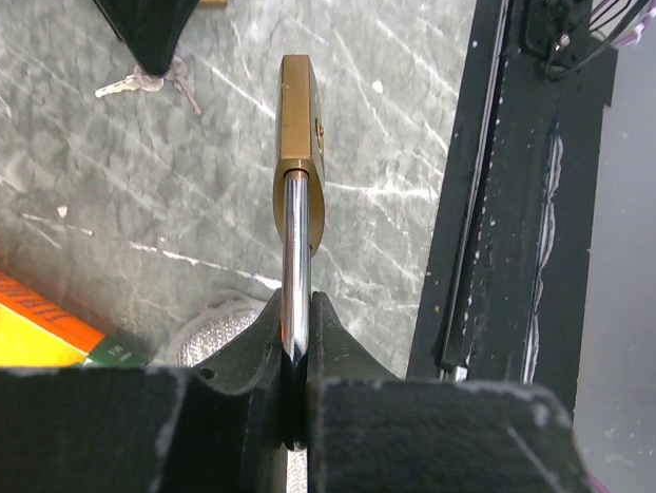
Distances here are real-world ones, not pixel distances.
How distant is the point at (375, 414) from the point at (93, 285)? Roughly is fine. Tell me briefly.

Somewhere around 267mm.

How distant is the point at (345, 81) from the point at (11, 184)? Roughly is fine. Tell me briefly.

Somewhere around 238mm.

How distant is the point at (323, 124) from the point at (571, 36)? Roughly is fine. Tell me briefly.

Somewhere around 264mm.

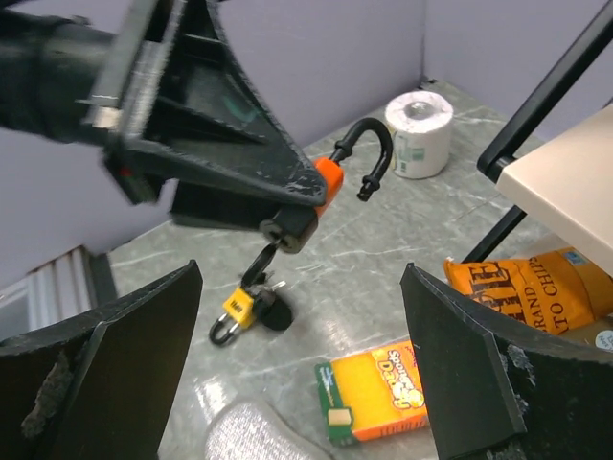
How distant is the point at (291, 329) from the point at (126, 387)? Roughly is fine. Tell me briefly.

Somewhere around 409mm.

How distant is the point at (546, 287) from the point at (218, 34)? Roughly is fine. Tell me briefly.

Somewhere around 401mm.

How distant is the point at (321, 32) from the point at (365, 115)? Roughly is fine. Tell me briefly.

Somewhere around 210mm.

